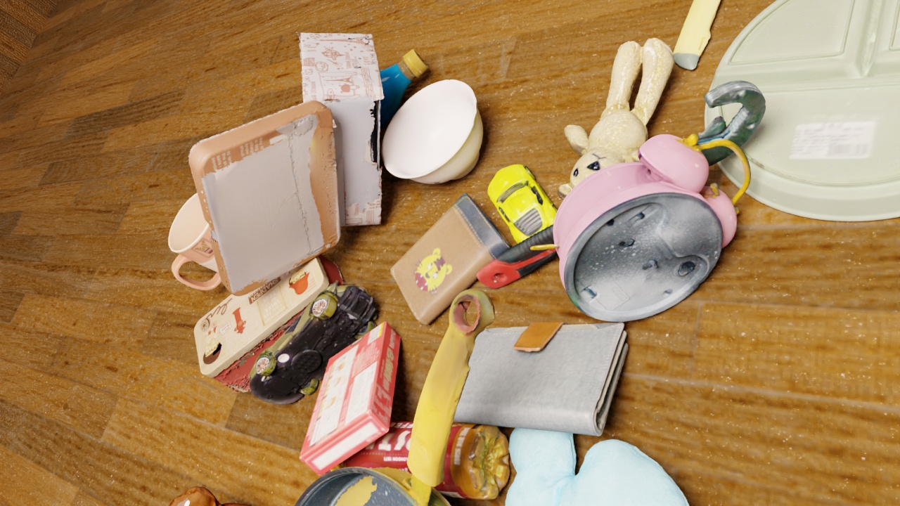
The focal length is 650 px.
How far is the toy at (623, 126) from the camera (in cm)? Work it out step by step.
Endpoints: (665, 42), (560, 197)
Real size ~ 16.1 cm
Size in the image = sqrt((665 - 560)**2 + (197 - 42)**2) = 187 px
Distance = focal length * real size / size in the image = 650 * 16.1 / 187 = 56.0 cm
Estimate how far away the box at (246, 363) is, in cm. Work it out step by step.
Endpoints: (336, 264), (229, 387)
Real size ~ 18.0 cm
Size in the image = sqrt((336 - 229)**2 + (387 - 264)**2) = 163 px
Distance = focal length * real size / size in the image = 650 * 18.0 / 163 = 71.8 cm
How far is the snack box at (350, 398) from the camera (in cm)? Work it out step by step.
Endpoints: (381, 322), (337, 465)
Real size ~ 13.3 cm
Size in the image = sqrt((381 - 337)**2 + (465 - 322)**2) = 150 px
Distance = focal length * real size / size in the image = 650 * 13.3 / 150 = 57.6 cm
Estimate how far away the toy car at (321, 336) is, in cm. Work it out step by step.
Endpoints: (367, 291), (260, 399)
Real size ~ 15.4 cm
Size in the image = sqrt((367 - 260)**2 + (399 - 291)**2) = 152 px
Distance = focal length * real size / size in the image = 650 * 15.4 / 152 = 65.9 cm
